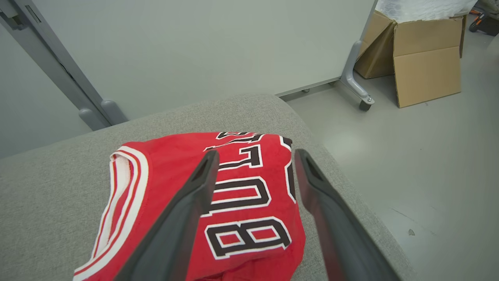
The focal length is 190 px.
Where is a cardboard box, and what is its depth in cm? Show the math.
Position in the image: (411, 50)
Opposite edges: (405, 105), (411, 22)
Span in the image = √((411 - 405)² + (105 - 22)²) = 83 px
Physical span ≈ 34.9 cm
Depth = focal length · physical span / span in the image = 190 · 34.9 / 83 = 79.9 cm
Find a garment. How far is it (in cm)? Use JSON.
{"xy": [250, 234], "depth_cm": 14.1}
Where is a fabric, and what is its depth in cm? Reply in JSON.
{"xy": [54, 178], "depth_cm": 25.2}
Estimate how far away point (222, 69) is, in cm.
61.0
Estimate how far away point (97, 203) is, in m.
0.226
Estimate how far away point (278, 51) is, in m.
0.639
